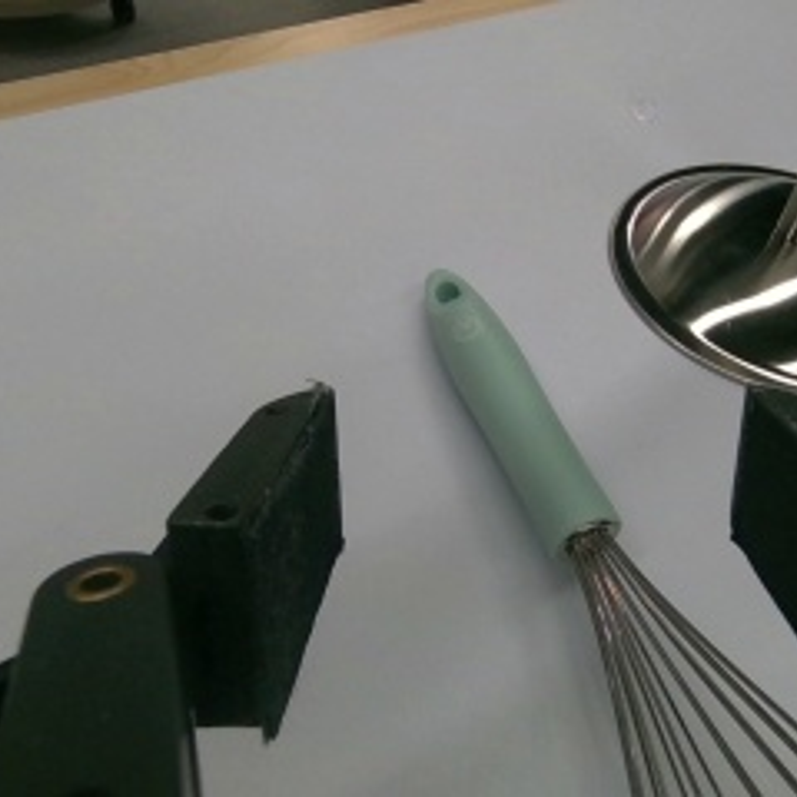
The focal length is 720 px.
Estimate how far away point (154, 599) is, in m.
0.064
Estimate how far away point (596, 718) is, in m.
0.189
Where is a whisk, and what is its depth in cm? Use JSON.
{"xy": [712, 738], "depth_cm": 18.6}
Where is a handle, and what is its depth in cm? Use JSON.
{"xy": [566, 499], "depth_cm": 20.0}
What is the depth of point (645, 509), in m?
0.230
